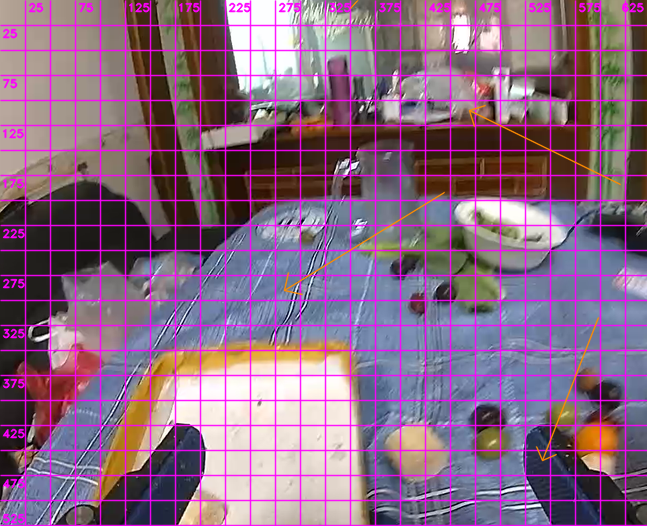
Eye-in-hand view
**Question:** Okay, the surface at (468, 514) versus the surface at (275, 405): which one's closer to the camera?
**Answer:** surface at (468, 514)

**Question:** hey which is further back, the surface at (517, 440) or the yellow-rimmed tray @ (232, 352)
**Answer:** yellow-rimmed tray @ (232, 352)

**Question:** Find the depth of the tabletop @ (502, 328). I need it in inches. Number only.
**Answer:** 15.3

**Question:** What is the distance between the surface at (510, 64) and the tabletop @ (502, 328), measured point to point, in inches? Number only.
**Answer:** 46.4

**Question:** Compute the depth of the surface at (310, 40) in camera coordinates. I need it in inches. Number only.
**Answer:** 51.5

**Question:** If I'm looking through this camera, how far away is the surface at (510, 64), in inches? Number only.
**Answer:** 46.7

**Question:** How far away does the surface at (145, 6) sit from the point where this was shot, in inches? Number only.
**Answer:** 49.5

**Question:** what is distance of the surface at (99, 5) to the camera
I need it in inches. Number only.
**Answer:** 51.4

